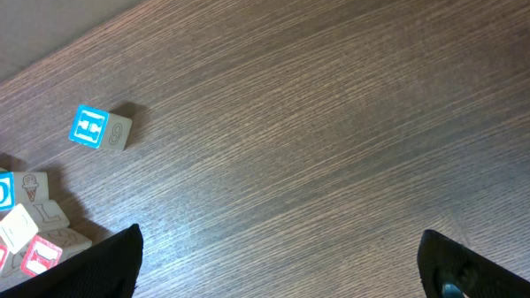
If the image were mistakenly rotated 180 degrees, which side of centre would the blue-faced cube at <101, 128> land on, left or right?
A) right
B) left
Answer:
A
Which side of the airplane cube at <56, 245> do I nudge, left or right, so it ends up closer to the middle of the image?
A) left
B) right
Answer:
A
Treating the picture as a map oriented with south at the top, which is further south: the airplane cube at <56, 245> or the blue-faced cube at <101, 128>?
A) the airplane cube
B) the blue-faced cube
Answer:
B
If this photo were flipped top-to-bottom, on which side of centre would the airplane cube at <56, 245> be: left or right?
A) right
B) left
Answer:
B
